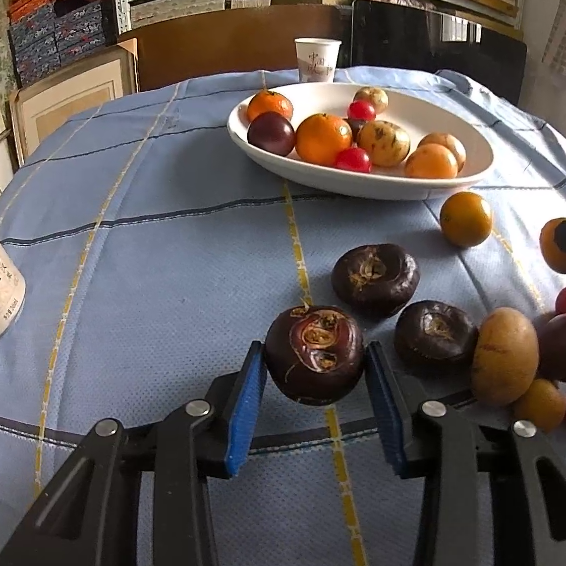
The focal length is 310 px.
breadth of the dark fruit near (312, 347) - 0.036m
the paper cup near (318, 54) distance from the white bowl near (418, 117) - 0.191m
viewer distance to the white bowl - 0.329m
